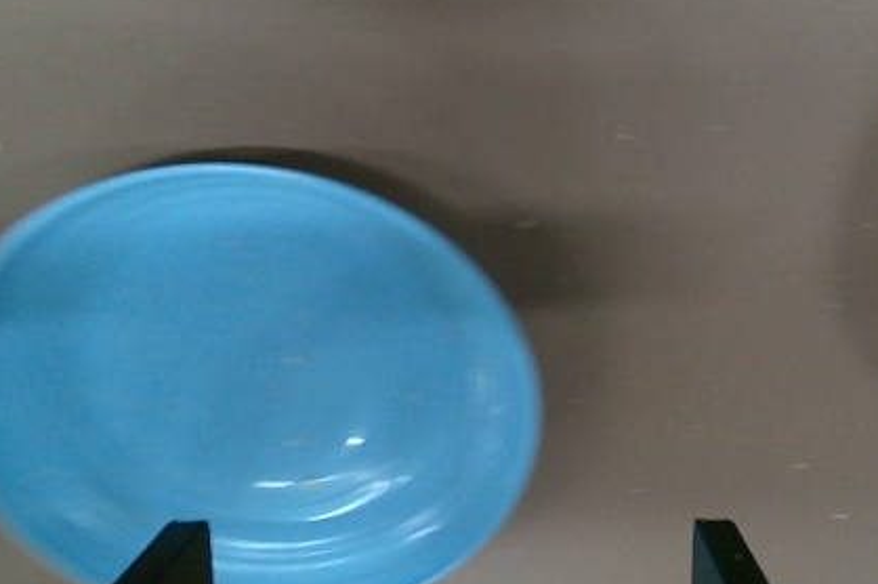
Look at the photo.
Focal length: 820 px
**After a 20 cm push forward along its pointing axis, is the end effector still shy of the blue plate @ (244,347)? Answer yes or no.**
no

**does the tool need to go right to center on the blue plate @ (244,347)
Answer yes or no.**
no

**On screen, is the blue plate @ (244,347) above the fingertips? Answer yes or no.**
yes

